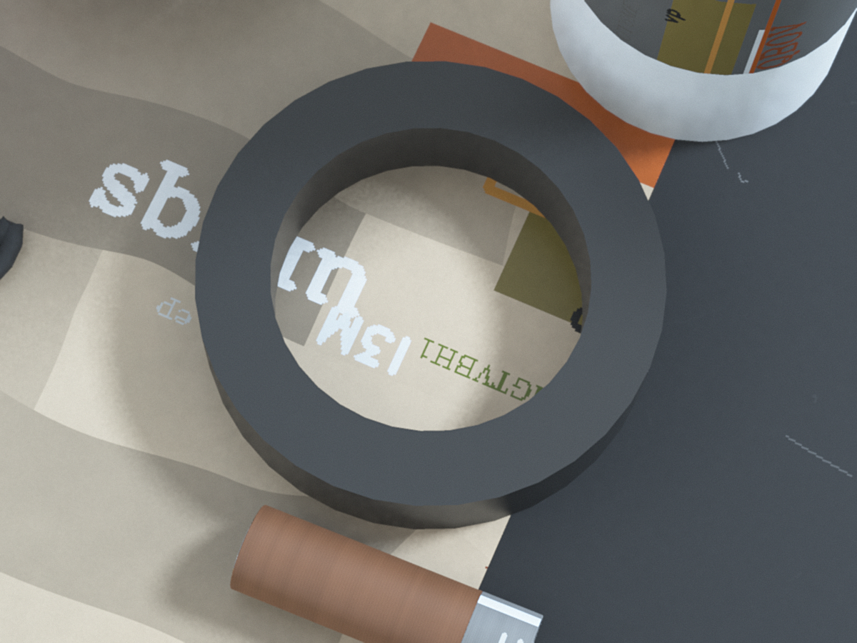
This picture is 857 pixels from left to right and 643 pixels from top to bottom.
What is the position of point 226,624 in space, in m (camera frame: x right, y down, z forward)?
(-0.048, 0.071, 0.511)

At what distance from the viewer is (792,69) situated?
1.710ft

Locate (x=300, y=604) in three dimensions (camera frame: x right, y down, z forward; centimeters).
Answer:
(-2.9, 6.5, 49.7)

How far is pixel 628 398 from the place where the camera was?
50.5cm

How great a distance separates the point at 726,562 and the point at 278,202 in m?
0.137

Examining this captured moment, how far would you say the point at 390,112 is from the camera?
52.7cm

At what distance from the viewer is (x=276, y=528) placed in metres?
0.498

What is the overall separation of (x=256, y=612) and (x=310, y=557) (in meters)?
0.026

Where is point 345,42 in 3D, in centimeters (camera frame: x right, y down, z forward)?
(-2.1, -7.2, 55.9)

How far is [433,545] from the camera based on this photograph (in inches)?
20.39

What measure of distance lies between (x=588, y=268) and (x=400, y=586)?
0.293 feet

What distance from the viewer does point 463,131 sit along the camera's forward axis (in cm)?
52.6

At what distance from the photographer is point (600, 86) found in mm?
546

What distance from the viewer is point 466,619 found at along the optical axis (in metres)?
0.491

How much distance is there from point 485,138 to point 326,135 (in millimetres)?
38

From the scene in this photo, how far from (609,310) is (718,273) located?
0.043 metres

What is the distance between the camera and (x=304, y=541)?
1.631 ft

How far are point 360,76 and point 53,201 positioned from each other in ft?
0.275
